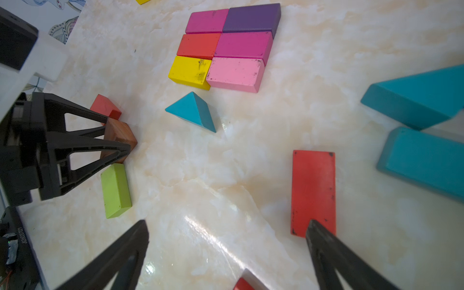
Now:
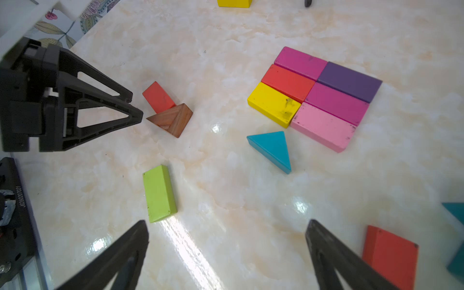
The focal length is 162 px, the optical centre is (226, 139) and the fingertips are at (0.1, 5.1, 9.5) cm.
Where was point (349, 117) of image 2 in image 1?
[254, 52]
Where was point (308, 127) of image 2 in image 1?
[219, 79]
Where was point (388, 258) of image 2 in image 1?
[307, 176]
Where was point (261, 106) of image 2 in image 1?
[180, 78]
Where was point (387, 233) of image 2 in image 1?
[302, 152]
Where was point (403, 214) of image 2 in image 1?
[325, 128]
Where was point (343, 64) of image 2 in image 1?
[247, 5]
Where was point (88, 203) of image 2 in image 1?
[68, 222]
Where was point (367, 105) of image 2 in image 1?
[271, 34]
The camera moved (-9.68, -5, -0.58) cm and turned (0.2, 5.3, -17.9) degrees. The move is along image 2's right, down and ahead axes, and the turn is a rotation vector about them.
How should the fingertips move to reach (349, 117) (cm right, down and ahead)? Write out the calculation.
Same point in image 1: (254, 52)
Lens distortion: small
Without the rotation = (254, 52) rotated by (-0.2, -5.3, 17.9) degrees = (264, 65)
Shift in x = 264 − 349 = -85 px
Pixels from centre = 264 − 226 = 38 px
Depth = (focal length × move right − pixels from centre × move ahead) ÷ shift = (162 × (-9.68) − 38 × (-0.58)) ÷ (-85) = (-1568.16 − (-22.04)) ÷ (-85) = -1546.12 ÷ (-85) = 18.2 cm
Right of the camera ≈ 13.9 cm
Down from the camera ≈ -2.3 cm
Offset = (right, down, depth) − fingertips = (13.9, -2.3, 18.2) − (0.1, 5.1, 9.5) = (13.8, -7.4, 8.7) cm
Would the fingertips close on that exact spot? no
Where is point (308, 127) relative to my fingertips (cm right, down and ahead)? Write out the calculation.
Same point in image 1: (219, 79)
Lens distortion: small
Without the rotation = (219, 79) rotated by (-0.2, -5.3, 17.9) degrees = (223, 78)
Shift in x = 223 − 308 = -85 px
Pixels from centre = 223 − 226 = -3 px
Depth = (focal length × move right − pixels from centre × move ahead) ÷ shift = (162 × (-9.68) − (-3) × (-0.58)) ÷ (-85) = (-1568.16 − 1.74) ÷ (-85) = -1569.9 ÷ (-85) = 18.5 cm
Right of the camera ≈ 9.3 cm
Down from the camera ≈ -1.2 cm
Offset = (right, down, depth) − fingertips = (9.3, -1.2, 18.5) − (0.1, 5.1, 9.5) = (9.2, -6.3, 9.0) cm
Would the fingertips close on that exact spot? no
